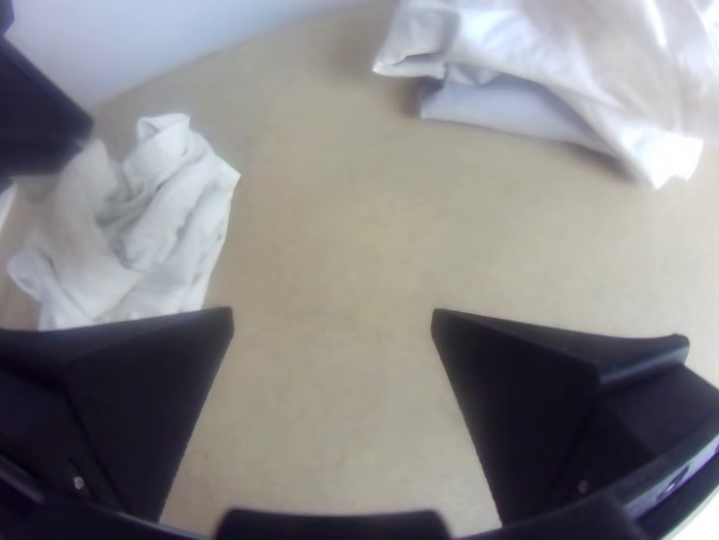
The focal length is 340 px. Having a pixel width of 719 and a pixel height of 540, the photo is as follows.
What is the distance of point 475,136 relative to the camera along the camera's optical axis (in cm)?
23.4

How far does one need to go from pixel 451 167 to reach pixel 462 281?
85 mm

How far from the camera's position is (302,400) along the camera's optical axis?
0.190m

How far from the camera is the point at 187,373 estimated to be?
79 mm

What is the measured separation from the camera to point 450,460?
0.157m

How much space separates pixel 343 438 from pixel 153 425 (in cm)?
13.2

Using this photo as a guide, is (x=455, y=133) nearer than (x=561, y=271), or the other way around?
(x=561, y=271)

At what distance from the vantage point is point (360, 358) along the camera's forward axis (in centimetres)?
19.2

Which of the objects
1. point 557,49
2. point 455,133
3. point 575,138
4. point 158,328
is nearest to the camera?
point 158,328

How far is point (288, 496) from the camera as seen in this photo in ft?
0.546

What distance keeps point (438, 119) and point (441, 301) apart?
14.0 centimetres

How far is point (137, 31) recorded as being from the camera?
1.460ft

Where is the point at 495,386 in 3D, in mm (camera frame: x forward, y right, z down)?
(75, 33, 28)

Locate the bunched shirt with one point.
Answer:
(145, 235)

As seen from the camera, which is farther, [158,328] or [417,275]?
[417,275]

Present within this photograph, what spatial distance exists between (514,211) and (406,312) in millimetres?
95

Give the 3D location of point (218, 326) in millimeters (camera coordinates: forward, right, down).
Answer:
(98, -43, 18)

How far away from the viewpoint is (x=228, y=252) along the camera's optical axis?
24.6cm
